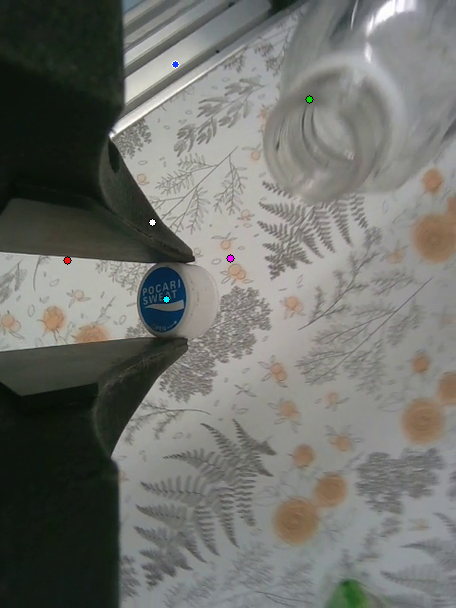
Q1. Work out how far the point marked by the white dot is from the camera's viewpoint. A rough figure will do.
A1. 0.10 m.

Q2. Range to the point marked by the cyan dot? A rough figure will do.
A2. 0.14 m.

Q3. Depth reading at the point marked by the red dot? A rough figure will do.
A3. 0.33 m.

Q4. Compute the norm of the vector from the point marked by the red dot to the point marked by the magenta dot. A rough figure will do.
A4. 0.14 m.

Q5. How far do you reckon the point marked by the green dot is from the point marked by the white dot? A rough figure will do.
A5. 0.05 m.

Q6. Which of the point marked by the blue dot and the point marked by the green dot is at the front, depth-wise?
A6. The point marked by the green dot.

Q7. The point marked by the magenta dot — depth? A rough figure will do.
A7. 0.34 m.

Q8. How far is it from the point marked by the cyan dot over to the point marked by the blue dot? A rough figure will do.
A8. 0.31 m.

